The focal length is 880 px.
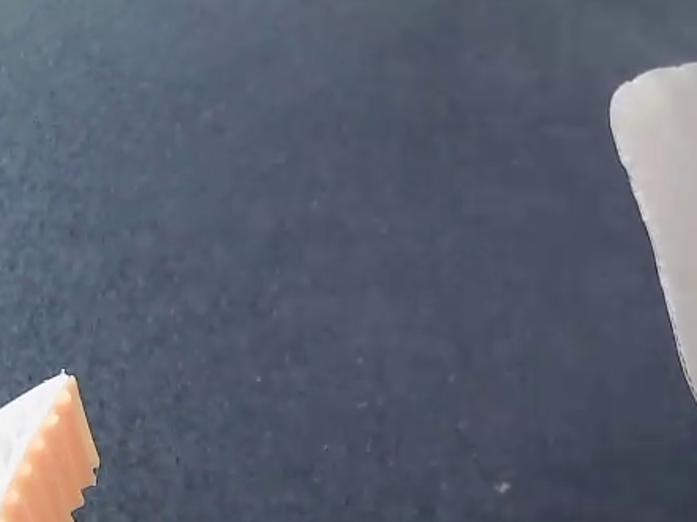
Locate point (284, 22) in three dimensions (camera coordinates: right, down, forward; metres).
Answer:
(-0.036, -0.129, 0.457)

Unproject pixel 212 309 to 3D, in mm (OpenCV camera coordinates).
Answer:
(-54, 19, 341)

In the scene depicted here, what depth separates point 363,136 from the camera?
15.84 inches

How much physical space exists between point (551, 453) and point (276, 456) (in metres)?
0.10

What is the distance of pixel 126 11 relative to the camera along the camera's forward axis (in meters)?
0.47

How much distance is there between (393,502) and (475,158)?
0.562ft

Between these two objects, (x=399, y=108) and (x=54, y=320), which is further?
(x=399, y=108)

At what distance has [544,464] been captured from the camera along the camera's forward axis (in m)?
0.30

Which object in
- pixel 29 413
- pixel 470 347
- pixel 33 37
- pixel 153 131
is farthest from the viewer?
pixel 33 37

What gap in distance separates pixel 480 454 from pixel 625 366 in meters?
0.07

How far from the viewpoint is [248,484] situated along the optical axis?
0.29 metres

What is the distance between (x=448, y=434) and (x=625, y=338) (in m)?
0.09

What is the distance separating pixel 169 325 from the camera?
336 millimetres

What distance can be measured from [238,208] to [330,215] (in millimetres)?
40

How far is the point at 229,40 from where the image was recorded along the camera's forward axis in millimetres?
447

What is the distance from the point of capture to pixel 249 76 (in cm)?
42.9

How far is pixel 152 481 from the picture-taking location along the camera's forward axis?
0.966ft

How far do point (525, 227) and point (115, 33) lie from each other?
25.0 cm

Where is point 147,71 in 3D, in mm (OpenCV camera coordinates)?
(-106, -98, 432)

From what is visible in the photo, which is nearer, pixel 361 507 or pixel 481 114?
pixel 361 507

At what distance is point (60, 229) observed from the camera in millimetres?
366

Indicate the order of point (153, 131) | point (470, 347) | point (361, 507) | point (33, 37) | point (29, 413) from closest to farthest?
1. point (29, 413)
2. point (361, 507)
3. point (470, 347)
4. point (153, 131)
5. point (33, 37)

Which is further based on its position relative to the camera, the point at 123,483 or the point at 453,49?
the point at 453,49
